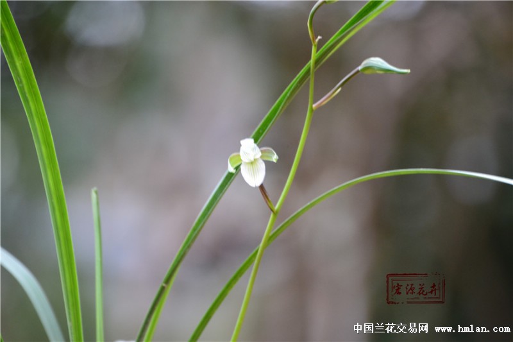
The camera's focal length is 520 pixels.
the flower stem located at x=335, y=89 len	0.03 meters.
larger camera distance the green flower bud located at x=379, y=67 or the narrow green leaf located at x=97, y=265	The narrow green leaf.
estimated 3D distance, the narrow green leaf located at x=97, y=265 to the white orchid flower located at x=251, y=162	0.14 meters.
